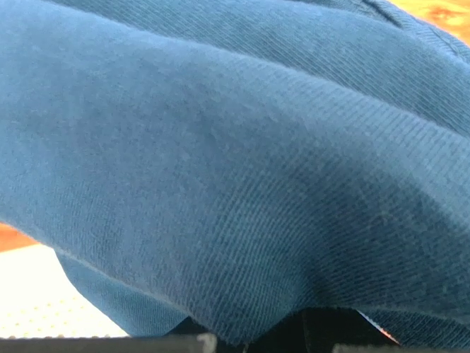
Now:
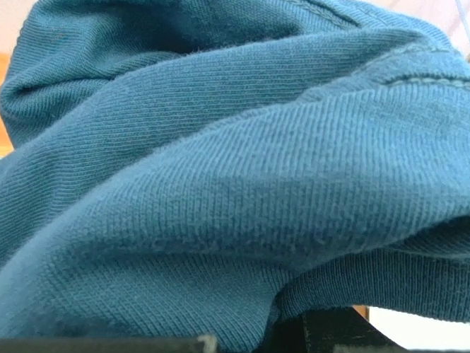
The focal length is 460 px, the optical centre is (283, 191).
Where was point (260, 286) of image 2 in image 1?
on the gripper
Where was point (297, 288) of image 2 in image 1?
on the gripper
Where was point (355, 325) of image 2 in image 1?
on the gripper
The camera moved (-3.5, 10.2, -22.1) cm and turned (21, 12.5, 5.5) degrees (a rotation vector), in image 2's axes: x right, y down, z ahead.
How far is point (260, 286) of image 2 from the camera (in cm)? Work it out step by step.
Same point in image 1: it moves with the camera, so can't triangulate
Depth ~ 7.8 cm
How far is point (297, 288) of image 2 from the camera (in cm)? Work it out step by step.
Same point in image 1: it moves with the camera, so can't triangulate
Depth ~ 8.9 cm
